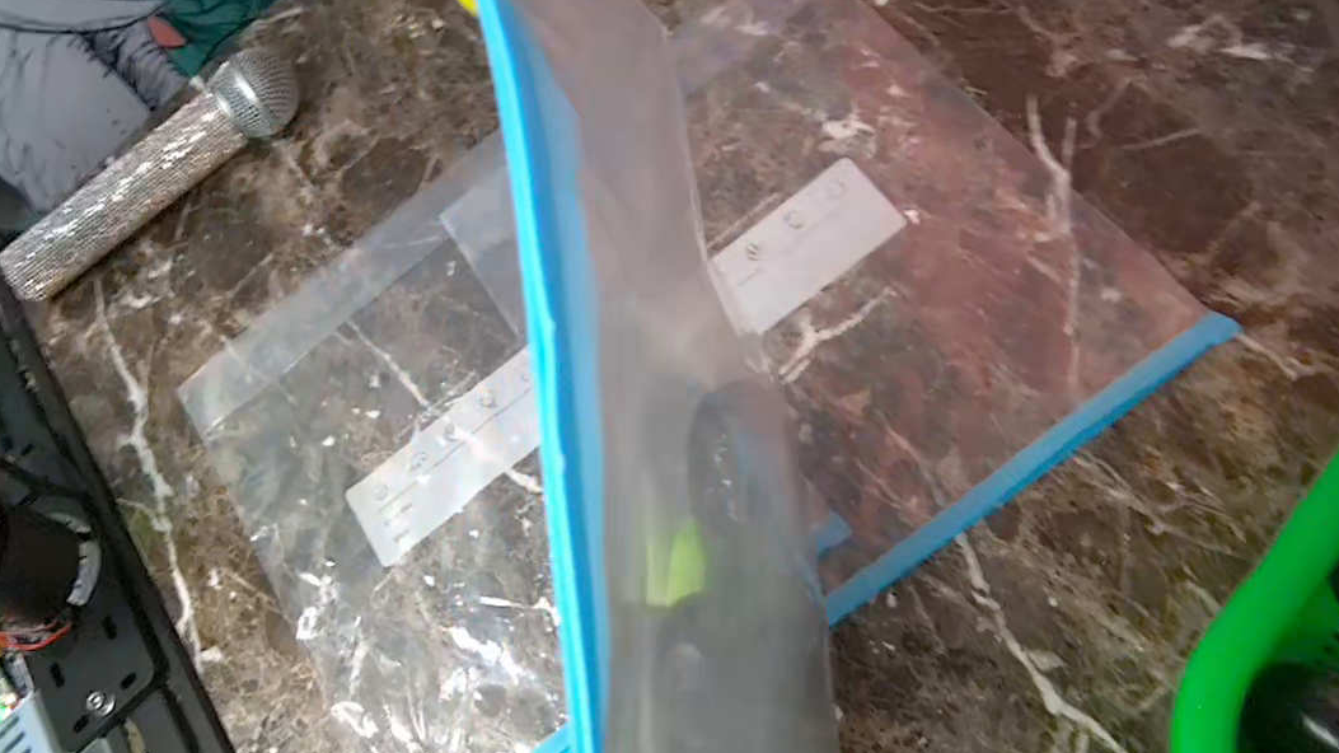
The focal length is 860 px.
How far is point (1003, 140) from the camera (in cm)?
44.6
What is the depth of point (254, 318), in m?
0.55
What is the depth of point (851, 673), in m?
0.39
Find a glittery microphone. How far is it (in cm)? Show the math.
Pixel: (243, 107)
Endpoints: (4, 276), (291, 68)
Size in the image = √((291 - 4)² + (276 - 68)²) = 354 px
True size ≈ 23.6 cm
Depth = focal length × true size / size in the image = 860 × 23.6 / 354 = 57.3 cm
